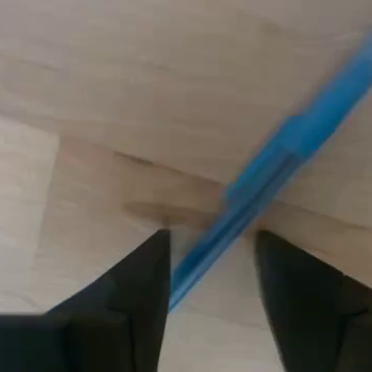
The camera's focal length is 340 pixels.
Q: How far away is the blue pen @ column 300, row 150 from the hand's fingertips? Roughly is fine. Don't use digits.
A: four centimetres
